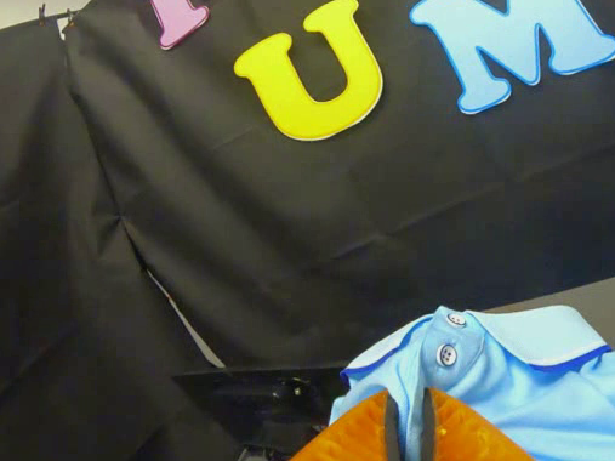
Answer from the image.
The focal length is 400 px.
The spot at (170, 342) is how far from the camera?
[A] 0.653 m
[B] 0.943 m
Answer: B
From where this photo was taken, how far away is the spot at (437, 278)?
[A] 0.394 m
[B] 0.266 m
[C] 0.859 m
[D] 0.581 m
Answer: C
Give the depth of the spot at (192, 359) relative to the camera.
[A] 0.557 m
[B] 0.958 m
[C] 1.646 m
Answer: B
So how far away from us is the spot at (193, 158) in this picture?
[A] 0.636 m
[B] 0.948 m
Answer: B
